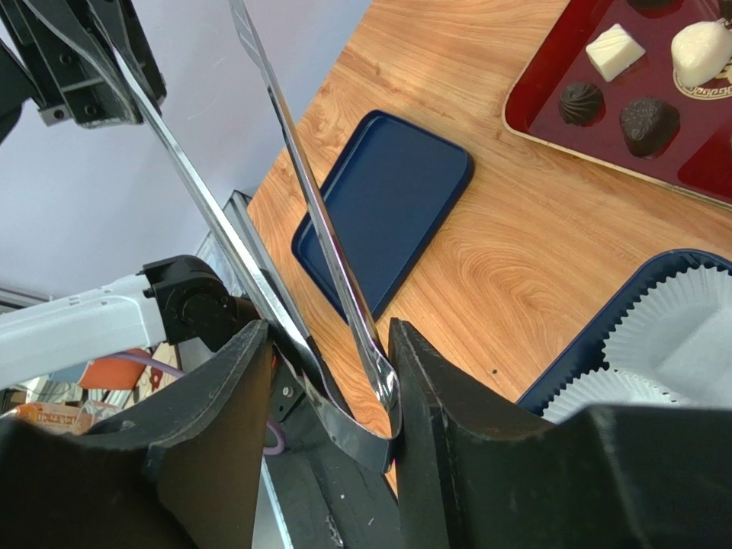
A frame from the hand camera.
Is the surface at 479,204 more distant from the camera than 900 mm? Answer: no
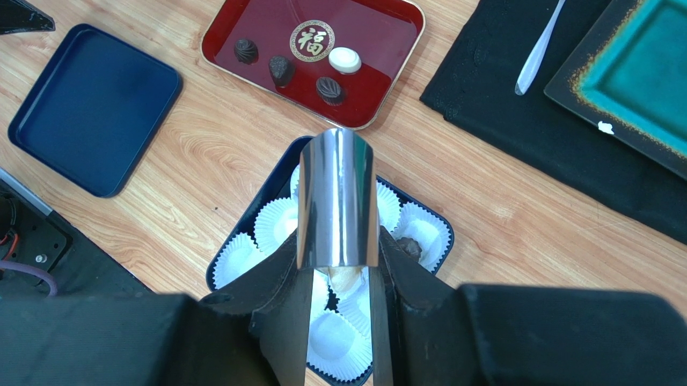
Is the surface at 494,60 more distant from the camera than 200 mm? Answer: yes
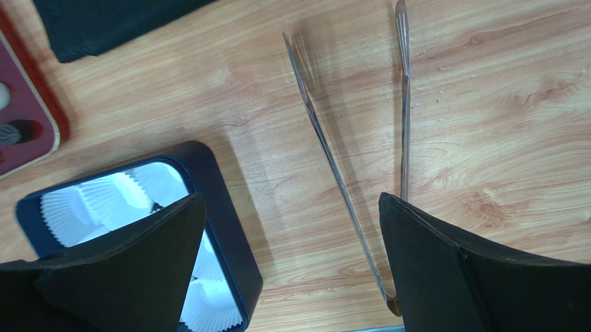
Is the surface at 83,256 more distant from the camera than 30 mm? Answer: yes
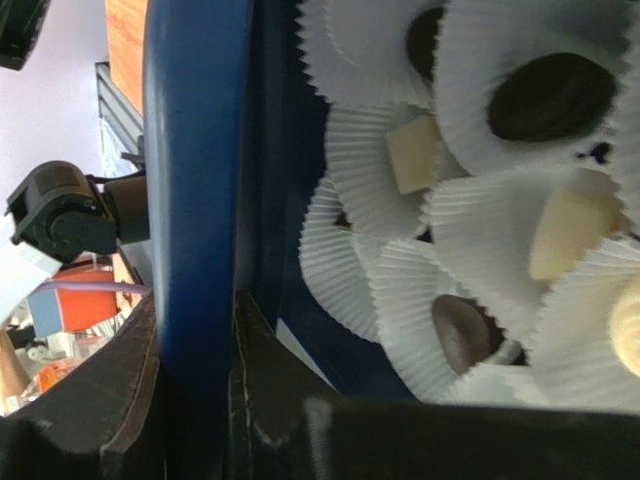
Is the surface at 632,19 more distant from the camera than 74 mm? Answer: yes
